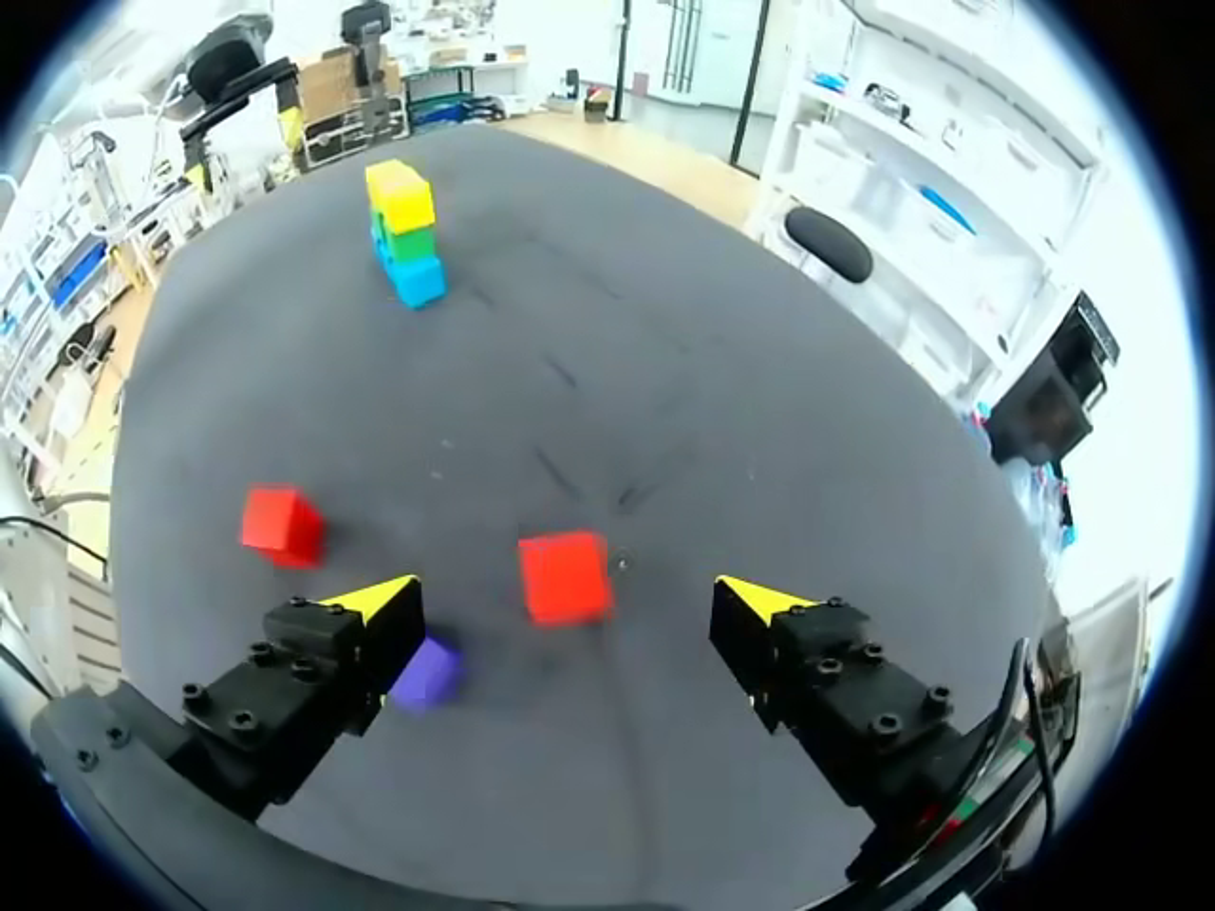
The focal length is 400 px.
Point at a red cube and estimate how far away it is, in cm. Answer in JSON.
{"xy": [566, 587], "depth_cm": 14.4}
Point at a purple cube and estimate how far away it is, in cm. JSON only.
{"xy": [428, 678], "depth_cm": 12.0}
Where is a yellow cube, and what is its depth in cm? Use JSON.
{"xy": [399, 194], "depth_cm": 20.4}
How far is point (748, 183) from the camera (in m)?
2.574
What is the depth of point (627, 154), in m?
2.642
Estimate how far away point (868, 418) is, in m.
0.242
